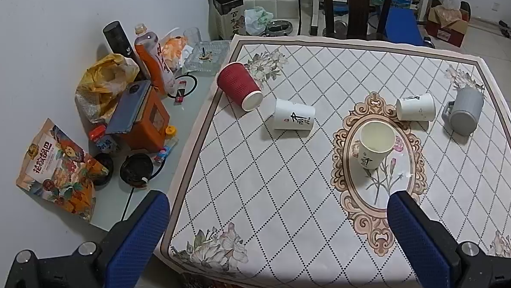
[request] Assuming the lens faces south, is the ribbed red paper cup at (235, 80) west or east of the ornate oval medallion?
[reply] East.
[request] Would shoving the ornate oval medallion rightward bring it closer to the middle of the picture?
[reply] No.
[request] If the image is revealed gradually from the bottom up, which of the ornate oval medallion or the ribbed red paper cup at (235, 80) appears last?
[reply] The ribbed red paper cup.
